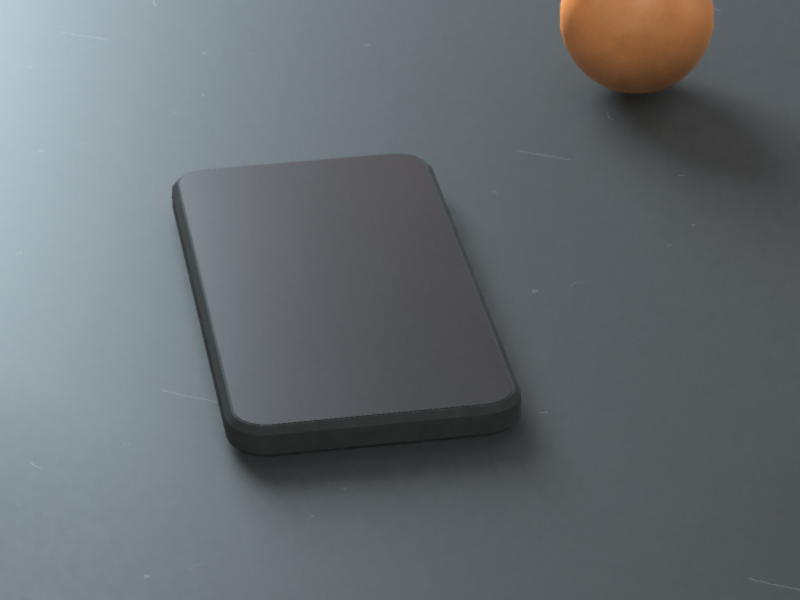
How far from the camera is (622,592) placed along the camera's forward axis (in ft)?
2.412

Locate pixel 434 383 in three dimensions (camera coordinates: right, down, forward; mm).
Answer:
(8, 19, 802)

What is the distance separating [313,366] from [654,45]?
18.0 cm

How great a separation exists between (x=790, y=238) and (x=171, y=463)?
0.615 ft

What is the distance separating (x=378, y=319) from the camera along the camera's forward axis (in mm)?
831

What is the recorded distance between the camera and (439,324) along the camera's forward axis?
82.8cm

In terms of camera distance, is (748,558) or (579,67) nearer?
(748,558)

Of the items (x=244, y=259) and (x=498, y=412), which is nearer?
(x=498, y=412)

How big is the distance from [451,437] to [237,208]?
121 millimetres

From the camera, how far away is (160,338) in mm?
842

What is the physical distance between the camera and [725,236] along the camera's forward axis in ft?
2.905

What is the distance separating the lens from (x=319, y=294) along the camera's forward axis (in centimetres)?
84.3

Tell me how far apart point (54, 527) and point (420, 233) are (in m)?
0.151

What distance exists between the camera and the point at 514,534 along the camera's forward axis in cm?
75.7

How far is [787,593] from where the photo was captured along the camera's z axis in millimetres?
734

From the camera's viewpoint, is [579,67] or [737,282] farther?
[579,67]

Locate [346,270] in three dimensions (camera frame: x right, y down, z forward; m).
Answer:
(-0.013, -0.007, 0.854)
